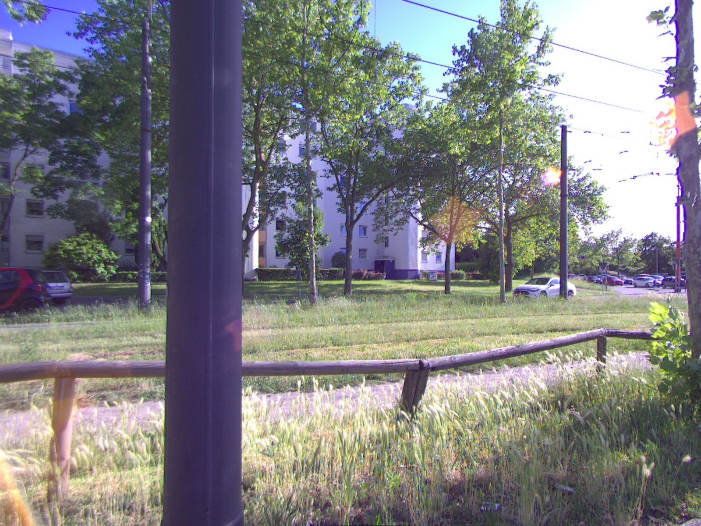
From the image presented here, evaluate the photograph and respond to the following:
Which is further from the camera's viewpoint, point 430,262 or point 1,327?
point 430,262

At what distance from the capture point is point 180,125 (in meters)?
1.88

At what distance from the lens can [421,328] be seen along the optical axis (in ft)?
31.4

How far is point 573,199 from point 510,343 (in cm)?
2688

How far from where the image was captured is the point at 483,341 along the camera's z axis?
320 inches

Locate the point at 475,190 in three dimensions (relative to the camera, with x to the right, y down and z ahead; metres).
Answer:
(10.74, -5.99, 36.41)

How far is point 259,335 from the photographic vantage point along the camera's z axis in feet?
26.7

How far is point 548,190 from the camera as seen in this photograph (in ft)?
111

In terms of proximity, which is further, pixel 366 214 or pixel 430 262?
pixel 430 262

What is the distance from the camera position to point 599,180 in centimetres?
3082

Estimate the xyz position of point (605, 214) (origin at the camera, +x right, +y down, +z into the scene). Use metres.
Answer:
(19.05, -3.49, 31.15)

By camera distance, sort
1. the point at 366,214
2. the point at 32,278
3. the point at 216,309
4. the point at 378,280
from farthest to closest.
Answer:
the point at 366,214 > the point at 378,280 > the point at 32,278 > the point at 216,309

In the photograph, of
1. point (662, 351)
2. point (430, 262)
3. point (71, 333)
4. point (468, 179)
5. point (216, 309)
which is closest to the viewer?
point (662, 351)

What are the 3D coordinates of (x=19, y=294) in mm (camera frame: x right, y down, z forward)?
(-10332, 948, 14117)

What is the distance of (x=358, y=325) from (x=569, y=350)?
4.10 metres

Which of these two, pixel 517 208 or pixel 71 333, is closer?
pixel 71 333

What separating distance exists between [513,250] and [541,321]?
32.5 m

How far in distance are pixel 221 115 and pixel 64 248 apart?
37.5m

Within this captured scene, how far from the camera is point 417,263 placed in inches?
2271

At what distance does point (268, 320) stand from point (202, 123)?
9.67 metres

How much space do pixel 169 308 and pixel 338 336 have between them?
22.4ft

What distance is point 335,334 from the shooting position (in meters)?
8.66

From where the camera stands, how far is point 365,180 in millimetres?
25435
